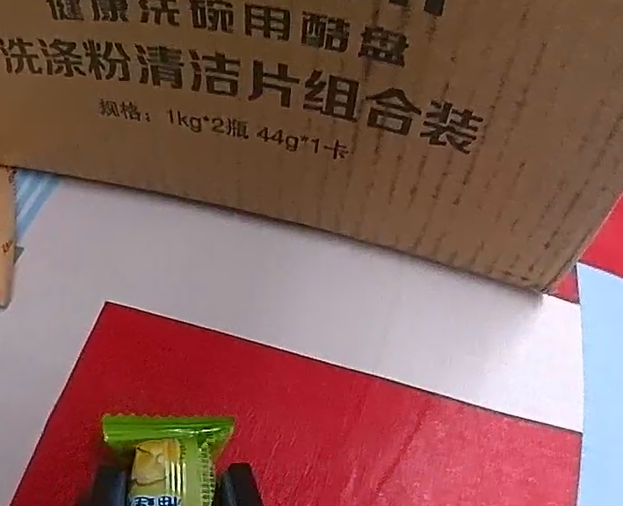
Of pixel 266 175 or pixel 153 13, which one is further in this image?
pixel 266 175

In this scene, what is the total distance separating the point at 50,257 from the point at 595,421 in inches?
7.20

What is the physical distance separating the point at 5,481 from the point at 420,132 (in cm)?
14.0

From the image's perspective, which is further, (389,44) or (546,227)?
(546,227)

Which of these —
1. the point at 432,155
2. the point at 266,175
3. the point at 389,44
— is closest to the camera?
the point at 389,44

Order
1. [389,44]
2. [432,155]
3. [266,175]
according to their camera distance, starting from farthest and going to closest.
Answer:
[266,175], [432,155], [389,44]

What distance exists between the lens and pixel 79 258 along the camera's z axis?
16.2 centimetres

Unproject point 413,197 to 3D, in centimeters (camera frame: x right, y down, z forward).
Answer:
(2.9, -1.6, 15.1)

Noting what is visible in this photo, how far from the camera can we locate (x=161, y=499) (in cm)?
10.0

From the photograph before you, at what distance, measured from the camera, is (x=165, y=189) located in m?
0.172

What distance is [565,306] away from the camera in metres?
0.174

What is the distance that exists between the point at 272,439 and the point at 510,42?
112mm

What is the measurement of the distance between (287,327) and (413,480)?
0.056m

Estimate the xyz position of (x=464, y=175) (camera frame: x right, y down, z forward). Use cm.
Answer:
(4.1, -2.1, 14.0)

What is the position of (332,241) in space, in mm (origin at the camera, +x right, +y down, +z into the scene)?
(7, -4, 176)

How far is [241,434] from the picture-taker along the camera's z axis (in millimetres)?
134

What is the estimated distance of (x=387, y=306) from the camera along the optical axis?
0.164 meters

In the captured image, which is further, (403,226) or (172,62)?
(403,226)

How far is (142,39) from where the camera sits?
127 millimetres

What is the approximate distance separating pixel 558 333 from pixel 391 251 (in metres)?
0.063

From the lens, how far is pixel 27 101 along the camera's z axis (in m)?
0.149

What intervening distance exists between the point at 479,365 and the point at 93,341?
114mm

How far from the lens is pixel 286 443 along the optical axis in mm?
134
